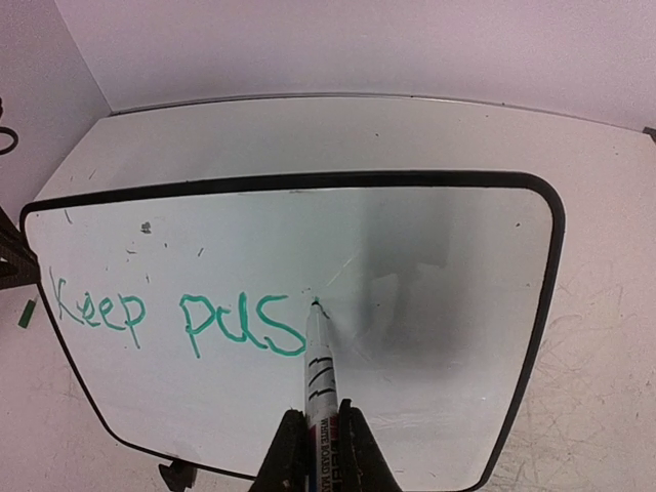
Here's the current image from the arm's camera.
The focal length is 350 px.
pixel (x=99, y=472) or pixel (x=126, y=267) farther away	pixel (x=99, y=472)
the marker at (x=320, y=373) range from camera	105 millimetres
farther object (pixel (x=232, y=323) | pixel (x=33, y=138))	pixel (x=33, y=138)
